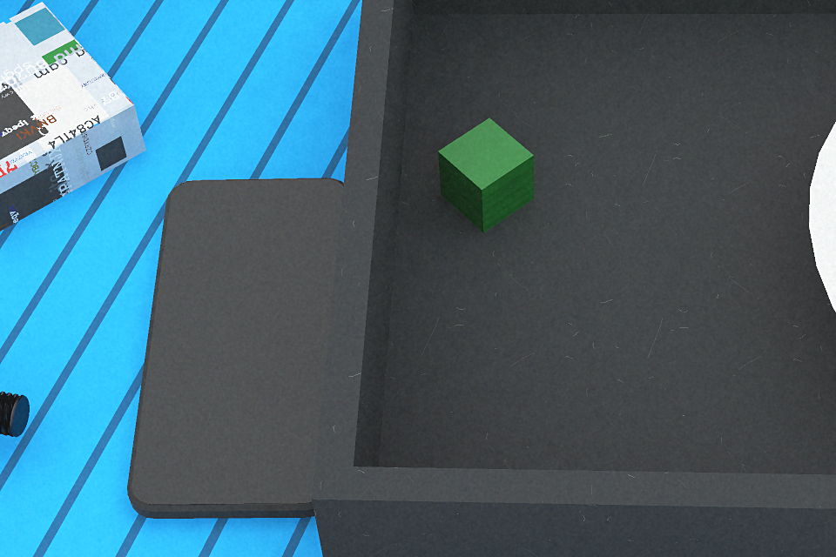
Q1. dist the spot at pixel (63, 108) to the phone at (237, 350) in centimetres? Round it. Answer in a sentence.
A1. As the crow flies, the spot at pixel (63, 108) to the phone at (237, 350) is 13 cm.

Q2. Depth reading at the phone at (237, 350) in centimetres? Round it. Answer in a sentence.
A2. The range from the camera to the phone at (237, 350) is 70 cm.

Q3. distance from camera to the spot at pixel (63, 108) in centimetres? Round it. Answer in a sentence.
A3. The distance from the camera to the spot at pixel (63, 108) is 75 cm.

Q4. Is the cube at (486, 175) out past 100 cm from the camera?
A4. no

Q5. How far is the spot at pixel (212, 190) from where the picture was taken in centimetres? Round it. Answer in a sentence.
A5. The z-distance from the camera to the spot at pixel (212, 190) is 75 cm.

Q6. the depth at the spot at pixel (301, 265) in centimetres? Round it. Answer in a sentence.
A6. The camera sees the spot at pixel (301, 265) at a depth of 72 cm.

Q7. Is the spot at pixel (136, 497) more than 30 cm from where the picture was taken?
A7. yes

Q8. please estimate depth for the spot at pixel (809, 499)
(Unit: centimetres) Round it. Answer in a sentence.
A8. The photo places the spot at pixel (809, 499) at a depth of 57 cm.

